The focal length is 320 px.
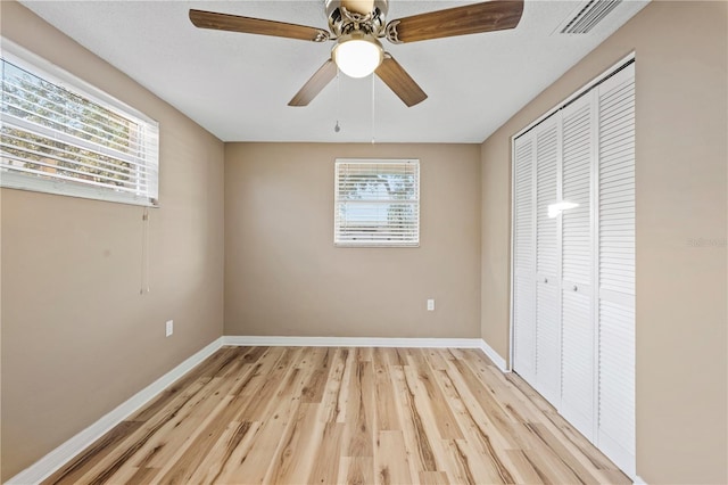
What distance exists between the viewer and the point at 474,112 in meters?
2.82

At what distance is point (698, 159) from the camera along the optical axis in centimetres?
133

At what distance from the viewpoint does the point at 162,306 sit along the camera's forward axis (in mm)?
2652

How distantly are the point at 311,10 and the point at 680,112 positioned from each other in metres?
1.77

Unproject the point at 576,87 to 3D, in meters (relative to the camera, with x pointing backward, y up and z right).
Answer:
(-2.08, 1.02, 1.40)

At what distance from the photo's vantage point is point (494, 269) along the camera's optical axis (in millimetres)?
3396

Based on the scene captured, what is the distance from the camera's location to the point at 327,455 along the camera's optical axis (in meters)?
1.85

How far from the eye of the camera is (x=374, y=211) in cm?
376

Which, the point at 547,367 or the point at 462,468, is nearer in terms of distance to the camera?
the point at 462,468

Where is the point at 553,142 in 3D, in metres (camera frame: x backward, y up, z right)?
(-2.39, 0.75, 1.43)

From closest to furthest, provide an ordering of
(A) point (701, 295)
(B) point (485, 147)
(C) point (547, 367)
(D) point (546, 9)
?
1. (A) point (701, 295)
2. (D) point (546, 9)
3. (C) point (547, 367)
4. (B) point (485, 147)

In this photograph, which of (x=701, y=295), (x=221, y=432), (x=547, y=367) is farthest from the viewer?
(x=547, y=367)

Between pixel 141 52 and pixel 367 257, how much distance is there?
2.65 metres

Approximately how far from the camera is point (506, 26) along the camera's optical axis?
1.27 meters

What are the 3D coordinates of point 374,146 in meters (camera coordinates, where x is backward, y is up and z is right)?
(-3.71, 1.13, 0.13)

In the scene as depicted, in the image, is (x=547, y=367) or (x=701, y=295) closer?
(x=701, y=295)

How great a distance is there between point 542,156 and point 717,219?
4.67 feet

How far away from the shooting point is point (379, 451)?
1894 millimetres

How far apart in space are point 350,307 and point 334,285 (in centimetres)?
33

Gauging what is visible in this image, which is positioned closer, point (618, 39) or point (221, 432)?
point (618, 39)

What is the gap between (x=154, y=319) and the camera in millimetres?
2559

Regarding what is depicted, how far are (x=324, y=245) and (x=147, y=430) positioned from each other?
2.26 meters

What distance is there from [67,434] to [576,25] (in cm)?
361
